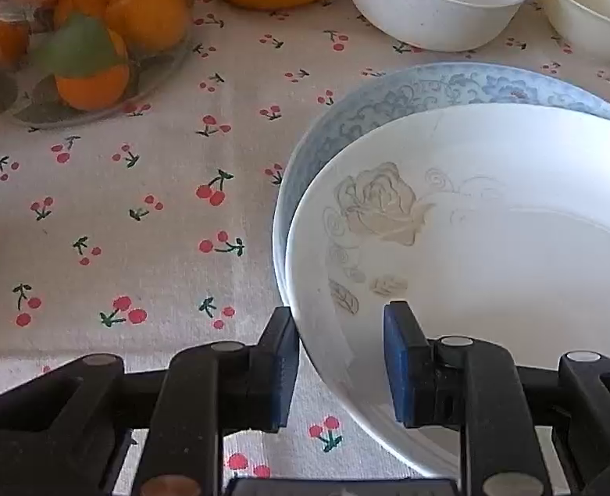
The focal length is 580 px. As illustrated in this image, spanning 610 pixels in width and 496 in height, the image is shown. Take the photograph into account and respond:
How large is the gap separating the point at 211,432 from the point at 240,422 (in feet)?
0.088

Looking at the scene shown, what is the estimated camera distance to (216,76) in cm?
28.7

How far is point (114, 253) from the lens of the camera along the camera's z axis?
225 millimetres

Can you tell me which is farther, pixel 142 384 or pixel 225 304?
pixel 225 304

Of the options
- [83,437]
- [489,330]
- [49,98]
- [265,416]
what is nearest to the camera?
[83,437]

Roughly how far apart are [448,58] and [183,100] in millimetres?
153

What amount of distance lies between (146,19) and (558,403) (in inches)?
9.94

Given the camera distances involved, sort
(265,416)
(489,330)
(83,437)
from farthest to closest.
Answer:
(489,330)
(265,416)
(83,437)

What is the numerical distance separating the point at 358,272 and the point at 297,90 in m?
0.145

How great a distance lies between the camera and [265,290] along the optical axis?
0.218 meters

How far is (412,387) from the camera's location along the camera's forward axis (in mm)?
104

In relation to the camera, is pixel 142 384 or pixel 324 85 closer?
pixel 142 384

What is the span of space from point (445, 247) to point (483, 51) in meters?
0.184

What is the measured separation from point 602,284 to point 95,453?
176 mm

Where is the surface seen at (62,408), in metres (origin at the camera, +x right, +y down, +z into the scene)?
(-0.038, 0.026, 0.084)

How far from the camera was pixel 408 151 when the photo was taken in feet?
0.648

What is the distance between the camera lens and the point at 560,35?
0.341 metres

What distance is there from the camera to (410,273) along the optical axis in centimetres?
18.4

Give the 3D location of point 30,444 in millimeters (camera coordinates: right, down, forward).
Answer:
(-37, 27, 69)

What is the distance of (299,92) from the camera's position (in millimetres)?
288

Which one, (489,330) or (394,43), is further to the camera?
(394,43)

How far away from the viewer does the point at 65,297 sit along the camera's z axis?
0.697ft

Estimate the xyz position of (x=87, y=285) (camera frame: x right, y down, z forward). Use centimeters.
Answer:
(-8.5, 1.6, 21.6)
